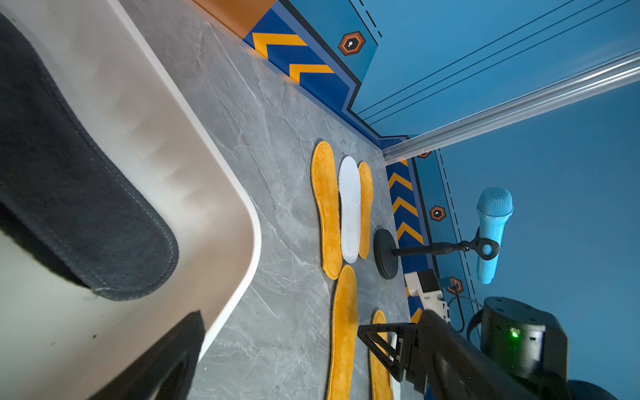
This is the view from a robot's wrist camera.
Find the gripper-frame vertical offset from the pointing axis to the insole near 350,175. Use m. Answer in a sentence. In gripper coordinates, the vertical correction needed to align with the insole near 350,175 is 0.098 m down.
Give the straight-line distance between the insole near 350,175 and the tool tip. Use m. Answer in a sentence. The insole near 350,175 sits 0.421 m from the gripper's fingertips.
